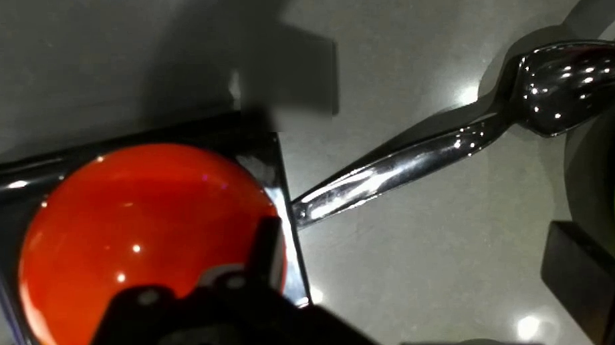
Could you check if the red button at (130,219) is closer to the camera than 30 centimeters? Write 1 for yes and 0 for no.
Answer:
1
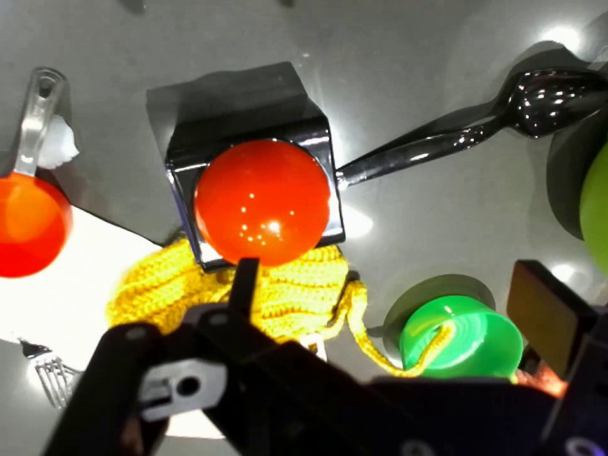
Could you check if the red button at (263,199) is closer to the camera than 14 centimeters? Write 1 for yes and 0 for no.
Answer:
0
